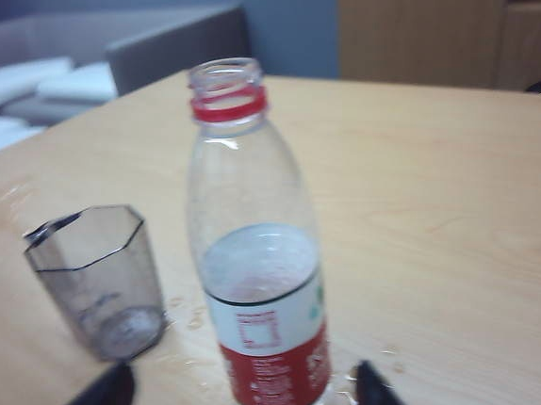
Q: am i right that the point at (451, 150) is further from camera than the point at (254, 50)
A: No.
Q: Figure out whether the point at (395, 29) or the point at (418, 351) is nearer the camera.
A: point at (418, 351)
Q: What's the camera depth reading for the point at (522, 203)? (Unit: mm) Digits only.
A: 455
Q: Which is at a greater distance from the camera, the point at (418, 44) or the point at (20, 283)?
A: point at (418, 44)
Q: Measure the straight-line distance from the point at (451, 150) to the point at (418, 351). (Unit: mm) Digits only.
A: 351
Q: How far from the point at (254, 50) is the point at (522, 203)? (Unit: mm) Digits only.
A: 1908
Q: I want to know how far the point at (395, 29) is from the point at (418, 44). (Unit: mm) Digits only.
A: 94
